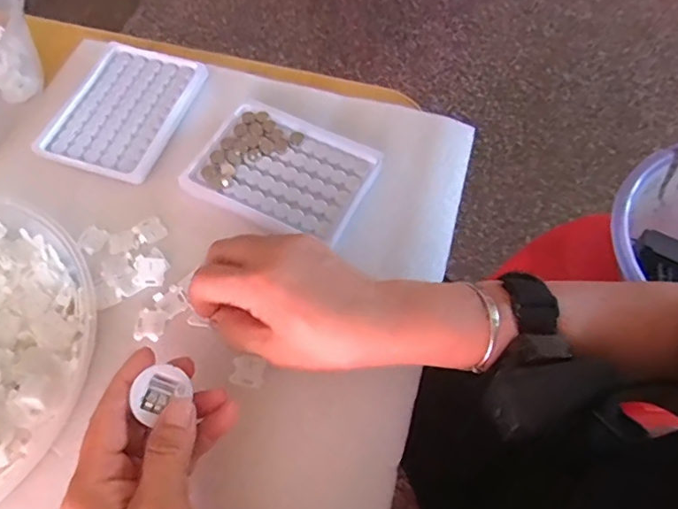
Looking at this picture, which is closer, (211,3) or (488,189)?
(488,189)

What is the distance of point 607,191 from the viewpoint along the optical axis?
130.7 cm

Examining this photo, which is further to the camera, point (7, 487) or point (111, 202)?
point (111, 202)

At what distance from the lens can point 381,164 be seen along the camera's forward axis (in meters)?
0.399

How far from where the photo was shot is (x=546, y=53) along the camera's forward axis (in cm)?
152.6

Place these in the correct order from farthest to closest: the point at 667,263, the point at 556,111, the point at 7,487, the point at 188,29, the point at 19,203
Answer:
the point at 188,29, the point at 556,111, the point at 667,263, the point at 19,203, the point at 7,487

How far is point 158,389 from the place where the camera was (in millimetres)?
283

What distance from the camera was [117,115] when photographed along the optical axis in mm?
423

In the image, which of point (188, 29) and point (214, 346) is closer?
point (214, 346)

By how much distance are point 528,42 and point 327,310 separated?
156.0cm

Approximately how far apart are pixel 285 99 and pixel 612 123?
126.8cm

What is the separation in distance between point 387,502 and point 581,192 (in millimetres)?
1179

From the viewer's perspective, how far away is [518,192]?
4.210 feet

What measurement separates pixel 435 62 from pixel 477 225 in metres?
0.554

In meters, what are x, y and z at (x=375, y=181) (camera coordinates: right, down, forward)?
(0.028, -0.056, 0.394)

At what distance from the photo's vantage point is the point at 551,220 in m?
1.253

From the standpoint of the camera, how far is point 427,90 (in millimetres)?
1438

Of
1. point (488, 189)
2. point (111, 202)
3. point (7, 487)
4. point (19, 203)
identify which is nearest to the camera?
point (7, 487)

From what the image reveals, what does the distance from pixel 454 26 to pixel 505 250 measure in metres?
0.795

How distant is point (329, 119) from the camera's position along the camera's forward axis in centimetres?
42.5

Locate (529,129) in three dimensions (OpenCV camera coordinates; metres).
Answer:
(0.505, -0.331, 1.371)

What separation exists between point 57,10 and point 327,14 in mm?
878

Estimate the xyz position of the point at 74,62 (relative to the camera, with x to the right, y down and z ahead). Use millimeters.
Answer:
(-247, -179, 468)
